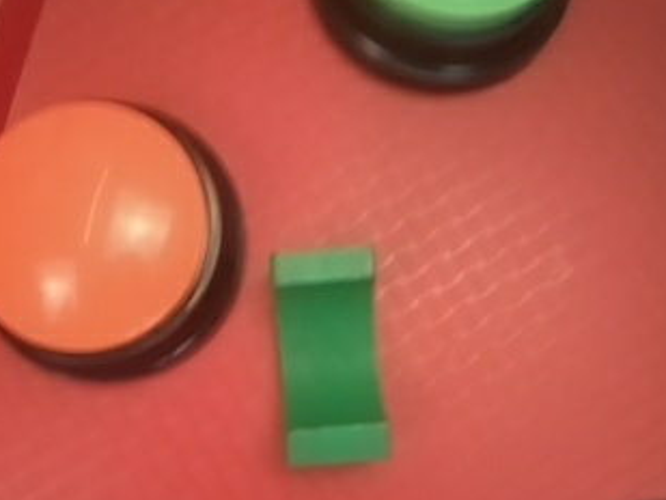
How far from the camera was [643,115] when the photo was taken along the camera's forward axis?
25.0 centimetres

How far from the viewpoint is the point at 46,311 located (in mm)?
195

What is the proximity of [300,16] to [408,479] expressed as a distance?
6.26 inches

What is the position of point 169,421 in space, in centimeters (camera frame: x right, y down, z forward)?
(-5.3, 5.4, 22.3)

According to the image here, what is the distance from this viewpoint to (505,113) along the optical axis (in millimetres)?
248

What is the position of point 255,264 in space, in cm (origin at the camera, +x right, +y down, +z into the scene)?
(-2.5, 0.4, 23.4)

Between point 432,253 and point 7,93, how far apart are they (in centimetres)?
15.0

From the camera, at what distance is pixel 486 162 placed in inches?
9.59

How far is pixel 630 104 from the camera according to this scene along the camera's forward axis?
25.0cm

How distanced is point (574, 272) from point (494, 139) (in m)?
0.052

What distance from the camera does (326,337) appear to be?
0.223 meters

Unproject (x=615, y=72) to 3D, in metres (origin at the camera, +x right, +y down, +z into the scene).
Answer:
(0.097, -0.062, 0.252)

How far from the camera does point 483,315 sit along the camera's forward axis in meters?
0.233

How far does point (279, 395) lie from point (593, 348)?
0.105 meters

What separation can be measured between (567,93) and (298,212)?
0.101m

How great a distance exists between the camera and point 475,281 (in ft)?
0.771

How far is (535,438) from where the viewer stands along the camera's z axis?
8.87 inches

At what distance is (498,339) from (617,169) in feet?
0.236
